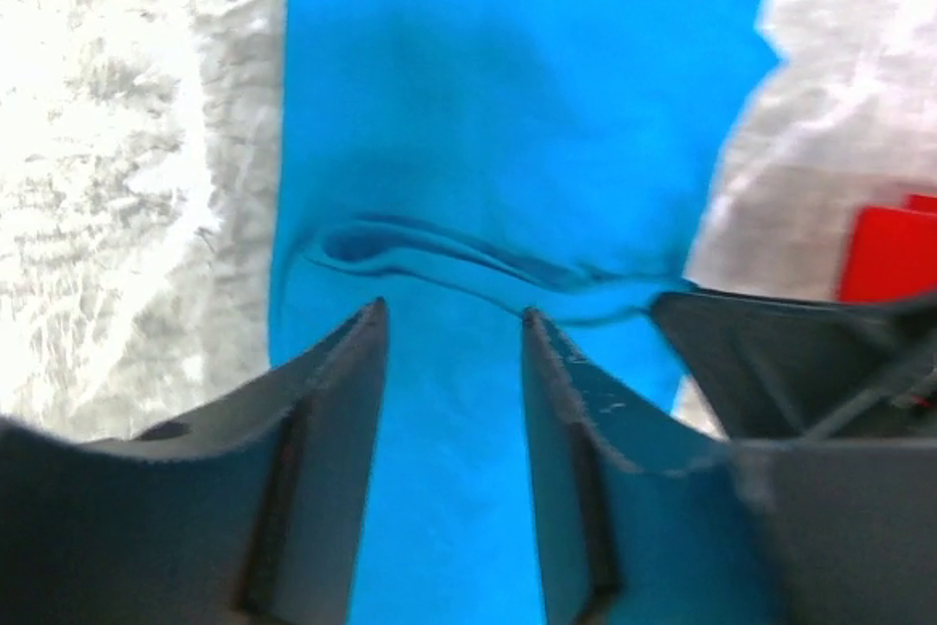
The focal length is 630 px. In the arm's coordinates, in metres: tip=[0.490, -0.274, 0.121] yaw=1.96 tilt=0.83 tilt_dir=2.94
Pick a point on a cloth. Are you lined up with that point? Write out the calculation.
Cloth: pixel (524, 63)
Where the gripper would land, going straight down: (322, 240)
Offset right in the image ≈ 0.086 m
Offset up in the image ≈ 0.066 m
Image right, in the arm's axes = (cos(yaw), sin(yaw)) = (cos(1.96), sin(1.96)) = (-0.379, 0.925)
Image up, in the arm's axes = (-sin(yaw), cos(yaw)) = (-0.925, -0.379)
Move = offset right · image right + offset up · image up = 0.086 · (-0.379, 0.925) + 0.066 · (-0.925, -0.379) = (-0.094, 0.055) m
New position = tip + move = (0.490, -0.274) + (-0.094, 0.055) = (0.396, -0.219) m
Distance to move = √((-0.094)² + 0.055²) = 0.109 m
Lined up (within 0.02 m)? 0.109 ≥ 0.02, so no
